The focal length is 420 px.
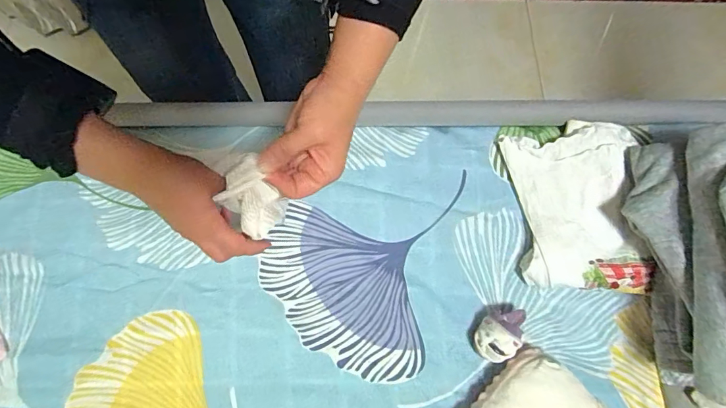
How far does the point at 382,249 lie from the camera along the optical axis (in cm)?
57.3

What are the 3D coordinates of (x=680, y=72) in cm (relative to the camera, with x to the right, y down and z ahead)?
(103.3, -43.2, 145.3)

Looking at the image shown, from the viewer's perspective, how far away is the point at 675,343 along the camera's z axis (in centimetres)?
52.0

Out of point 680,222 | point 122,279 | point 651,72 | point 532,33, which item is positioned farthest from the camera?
point 651,72

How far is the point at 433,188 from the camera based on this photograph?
1.944 ft

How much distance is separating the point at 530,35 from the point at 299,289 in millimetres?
1104

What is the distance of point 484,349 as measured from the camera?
527 millimetres

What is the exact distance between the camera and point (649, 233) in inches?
19.82

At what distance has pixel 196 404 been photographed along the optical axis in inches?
20.39

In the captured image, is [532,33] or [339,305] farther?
[532,33]

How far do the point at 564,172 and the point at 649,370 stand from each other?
10.58 inches

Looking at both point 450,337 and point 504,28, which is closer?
point 450,337

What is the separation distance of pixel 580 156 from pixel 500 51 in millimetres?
857

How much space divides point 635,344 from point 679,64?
1304 millimetres

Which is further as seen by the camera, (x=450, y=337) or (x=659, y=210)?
(x=450, y=337)

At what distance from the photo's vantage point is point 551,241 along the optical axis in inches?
21.67

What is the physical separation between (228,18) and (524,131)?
1.474 ft

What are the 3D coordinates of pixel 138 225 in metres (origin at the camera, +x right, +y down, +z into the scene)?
(-0.304, 0.029, 0.555)

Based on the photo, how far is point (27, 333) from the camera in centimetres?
52.2

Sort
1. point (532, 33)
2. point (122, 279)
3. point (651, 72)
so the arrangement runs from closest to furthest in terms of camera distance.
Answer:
1. point (122, 279)
2. point (532, 33)
3. point (651, 72)

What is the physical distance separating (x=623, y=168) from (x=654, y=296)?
0.160 metres

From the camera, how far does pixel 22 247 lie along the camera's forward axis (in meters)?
0.539

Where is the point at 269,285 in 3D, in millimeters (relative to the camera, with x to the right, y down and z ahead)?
(-126, 109, 562)
